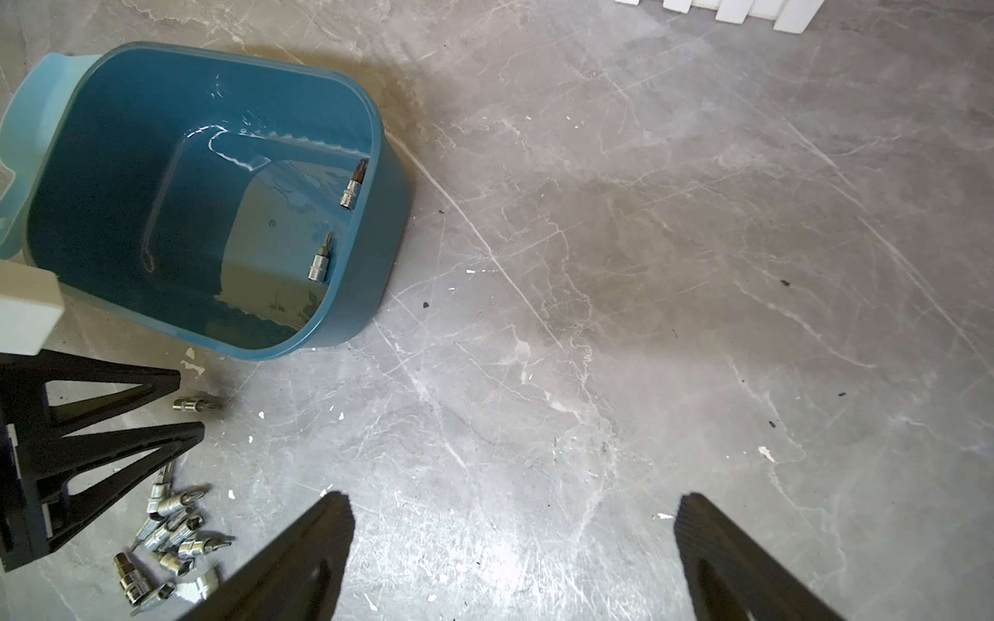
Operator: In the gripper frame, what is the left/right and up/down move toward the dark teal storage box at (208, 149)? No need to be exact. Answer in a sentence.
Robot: The in-plane displacement from the gripper axis to the dark teal storage box at (208, 149) amounts to 26 centimetres to the left and 7 centimetres up.
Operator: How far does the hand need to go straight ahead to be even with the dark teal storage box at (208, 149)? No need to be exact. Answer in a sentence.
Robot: To be level with the dark teal storage box, the gripper must still advance 26 centimetres.
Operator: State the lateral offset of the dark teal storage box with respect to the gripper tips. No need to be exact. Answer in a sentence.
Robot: The side offset from the fingertips to the dark teal storage box works out to 26 centimetres to the left.
